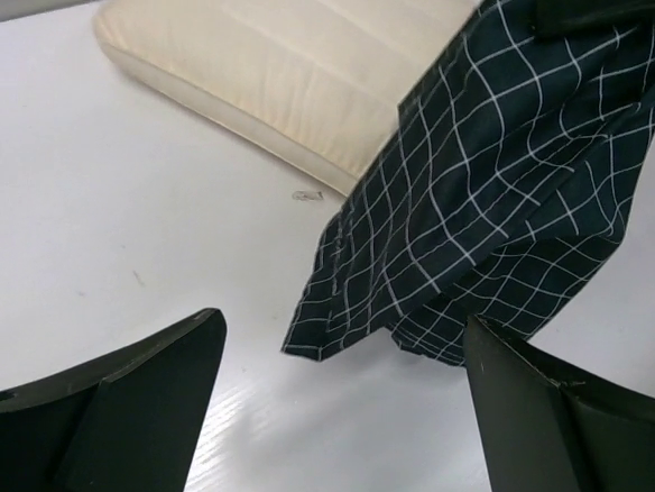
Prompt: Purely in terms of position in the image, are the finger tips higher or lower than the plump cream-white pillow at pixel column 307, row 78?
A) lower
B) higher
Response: A

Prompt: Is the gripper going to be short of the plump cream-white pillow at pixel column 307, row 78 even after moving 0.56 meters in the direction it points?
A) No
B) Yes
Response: A

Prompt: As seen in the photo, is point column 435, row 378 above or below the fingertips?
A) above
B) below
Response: B

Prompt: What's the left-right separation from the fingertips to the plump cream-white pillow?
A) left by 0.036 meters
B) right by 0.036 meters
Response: A

